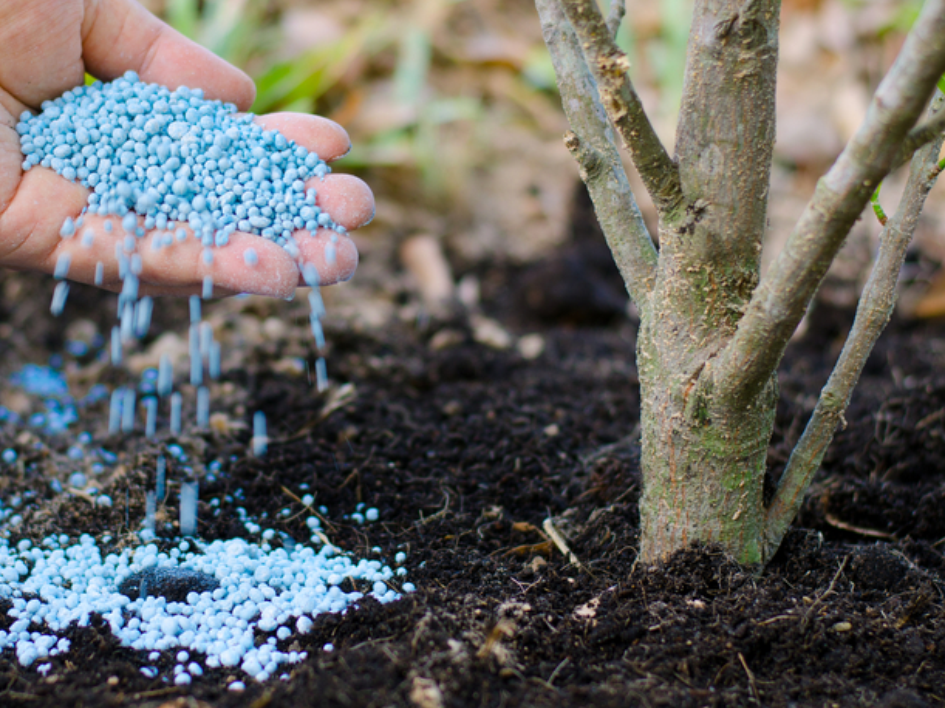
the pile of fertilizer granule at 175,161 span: 107 mm.
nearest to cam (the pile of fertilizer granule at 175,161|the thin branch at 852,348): The thin branch.
